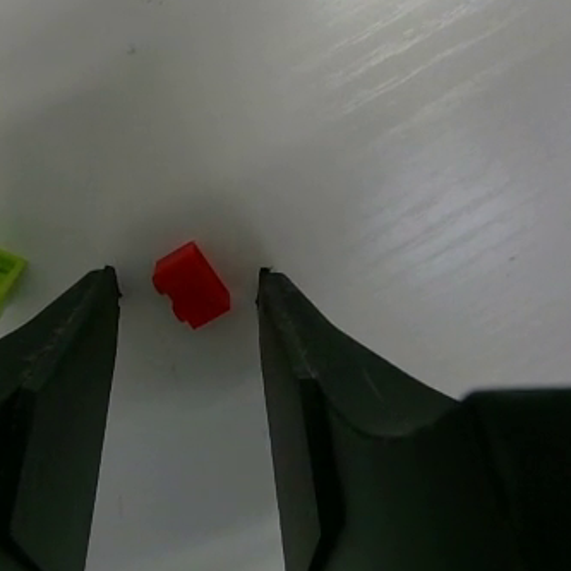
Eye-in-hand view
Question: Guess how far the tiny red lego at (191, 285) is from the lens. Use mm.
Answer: 146 mm from the camera.

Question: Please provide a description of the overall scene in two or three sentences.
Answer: A small red toy brick rests on a smooth, pale surface between two dark gripper fingers. Part of a bright green object is visible at the left edge, and light reflects off the surface on the right.

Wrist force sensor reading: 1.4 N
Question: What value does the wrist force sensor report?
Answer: The wrist force sensor reports 1.4 N.

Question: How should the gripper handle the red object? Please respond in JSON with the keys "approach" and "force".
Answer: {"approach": "align the fingers with two opposite sides of the brick before closing", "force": "gentle but firm"}

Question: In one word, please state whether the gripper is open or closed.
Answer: Open

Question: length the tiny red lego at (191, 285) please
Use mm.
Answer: Around 17 mm long.

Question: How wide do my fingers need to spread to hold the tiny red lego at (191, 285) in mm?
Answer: 12 mm or so.

